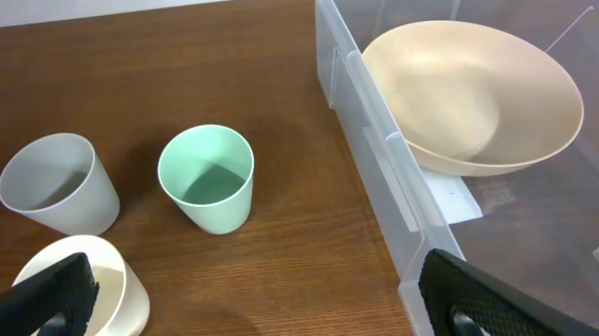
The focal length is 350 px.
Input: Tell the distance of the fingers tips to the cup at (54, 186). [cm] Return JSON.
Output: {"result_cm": 30.4}
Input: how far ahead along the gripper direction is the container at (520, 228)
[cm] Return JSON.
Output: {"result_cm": 17.4}
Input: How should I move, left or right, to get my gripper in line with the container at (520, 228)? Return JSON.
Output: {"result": "right"}
